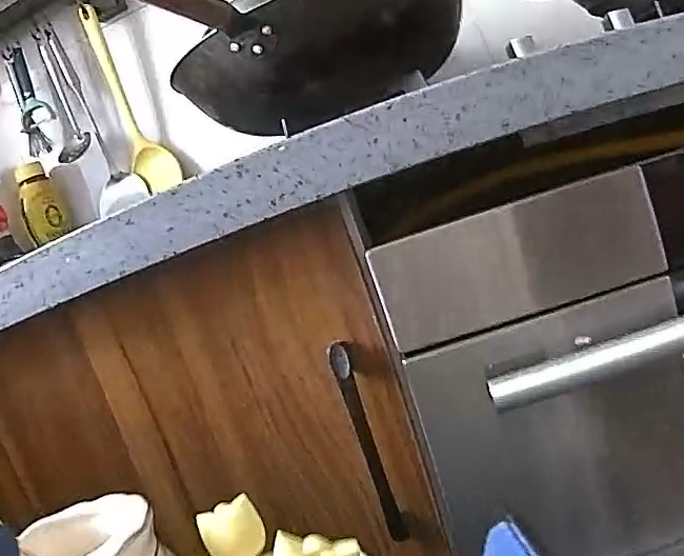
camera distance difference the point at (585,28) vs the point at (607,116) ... 41 centimeters
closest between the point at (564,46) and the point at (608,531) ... the point at (564,46)
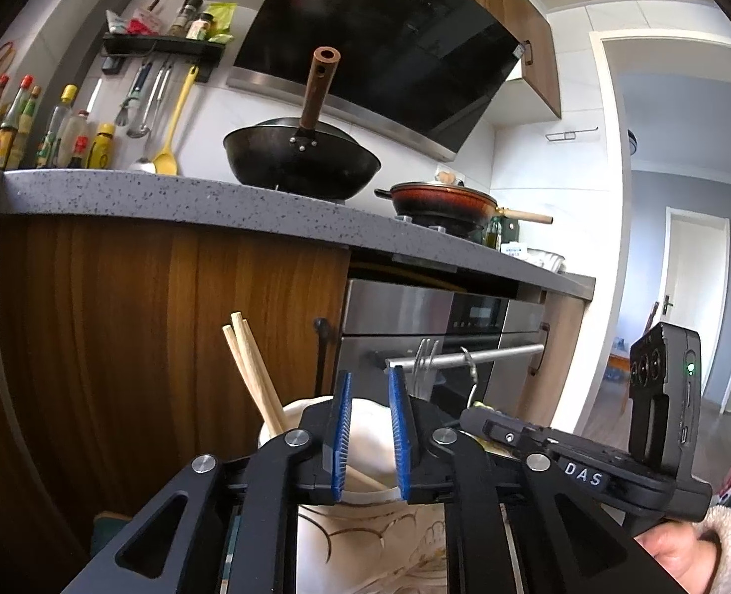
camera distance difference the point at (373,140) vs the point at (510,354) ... 41 centimeters
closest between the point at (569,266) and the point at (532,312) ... the point at (532,312)
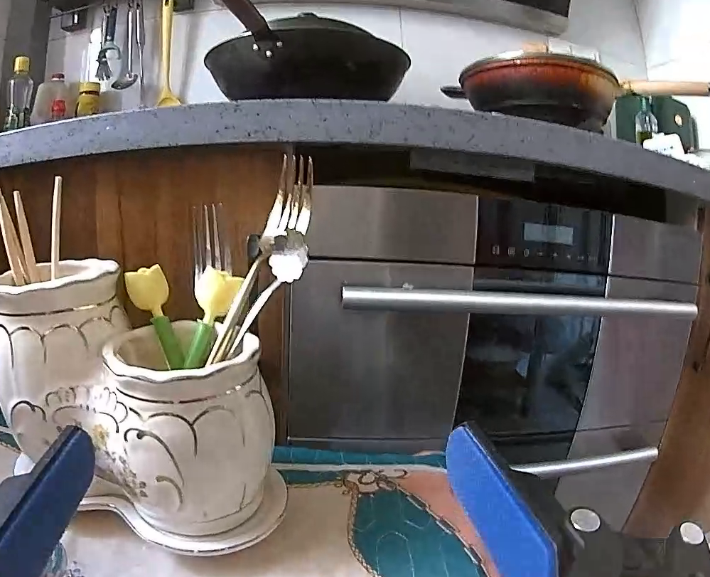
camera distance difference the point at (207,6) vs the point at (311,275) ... 41 centimeters
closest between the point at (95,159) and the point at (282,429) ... the point at (95,159)
